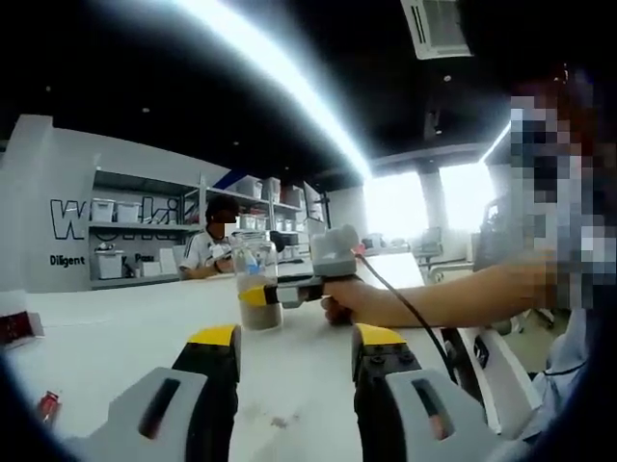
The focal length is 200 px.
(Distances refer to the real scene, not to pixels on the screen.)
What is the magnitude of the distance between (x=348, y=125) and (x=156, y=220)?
3443 mm

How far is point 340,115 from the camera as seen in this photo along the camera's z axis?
2.85 meters

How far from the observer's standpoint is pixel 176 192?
2393 mm

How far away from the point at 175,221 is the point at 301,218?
322.3 cm

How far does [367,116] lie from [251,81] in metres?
2.03

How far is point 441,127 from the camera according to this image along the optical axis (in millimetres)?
2935

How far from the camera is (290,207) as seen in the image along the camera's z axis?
177.31 inches

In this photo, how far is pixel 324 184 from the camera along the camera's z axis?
19.084 ft

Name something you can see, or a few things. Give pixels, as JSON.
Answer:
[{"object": "white table", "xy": [116, 327]}]

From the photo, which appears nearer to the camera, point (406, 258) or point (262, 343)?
point (262, 343)

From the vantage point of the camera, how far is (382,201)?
201.33 inches

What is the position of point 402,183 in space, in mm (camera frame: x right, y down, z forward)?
(2665, -1331, 4857)

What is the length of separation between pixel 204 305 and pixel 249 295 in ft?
0.97

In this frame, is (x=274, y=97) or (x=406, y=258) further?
(x=274, y=97)

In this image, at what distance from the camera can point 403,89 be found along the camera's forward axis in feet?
6.92

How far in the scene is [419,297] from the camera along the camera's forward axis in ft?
0.76

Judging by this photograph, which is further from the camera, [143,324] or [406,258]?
[406,258]

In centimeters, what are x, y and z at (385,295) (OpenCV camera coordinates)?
(11.4, 8.7, 25.5)
